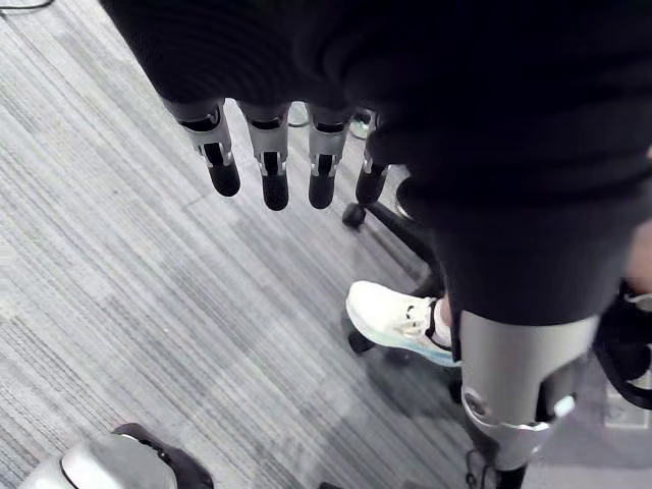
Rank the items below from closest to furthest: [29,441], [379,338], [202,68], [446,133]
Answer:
[446,133], [202,68], [29,441], [379,338]

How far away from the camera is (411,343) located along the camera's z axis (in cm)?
59.9

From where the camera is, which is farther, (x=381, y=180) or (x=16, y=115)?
(x=16, y=115)

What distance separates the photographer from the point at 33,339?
463 millimetres

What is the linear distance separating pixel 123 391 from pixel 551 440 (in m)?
0.94

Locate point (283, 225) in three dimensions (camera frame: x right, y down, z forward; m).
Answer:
(-0.122, -0.074, 0.745)

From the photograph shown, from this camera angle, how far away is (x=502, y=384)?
6.8cm

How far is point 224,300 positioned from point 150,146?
36.2 centimetres

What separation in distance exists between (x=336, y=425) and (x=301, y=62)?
0.72 m

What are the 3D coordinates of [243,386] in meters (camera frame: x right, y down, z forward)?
(-0.173, 0.253, 0.593)

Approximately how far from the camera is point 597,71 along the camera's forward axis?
0.127 ft

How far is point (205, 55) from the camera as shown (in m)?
0.07

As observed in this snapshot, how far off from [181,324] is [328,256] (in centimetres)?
36.4

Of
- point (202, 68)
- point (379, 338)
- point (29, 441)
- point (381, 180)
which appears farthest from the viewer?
point (379, 338)

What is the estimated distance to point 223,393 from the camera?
1.878ft

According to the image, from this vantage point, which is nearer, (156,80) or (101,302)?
(156,80)

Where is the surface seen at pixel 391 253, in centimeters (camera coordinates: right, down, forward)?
(17.1, -0.8, 89.2)

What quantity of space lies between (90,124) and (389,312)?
70.0 cm

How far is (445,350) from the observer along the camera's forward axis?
0.57 metres

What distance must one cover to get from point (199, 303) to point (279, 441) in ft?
1.02

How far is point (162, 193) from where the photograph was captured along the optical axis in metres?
0.63

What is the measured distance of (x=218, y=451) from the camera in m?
0.54

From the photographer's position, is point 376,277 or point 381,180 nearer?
point 381,180
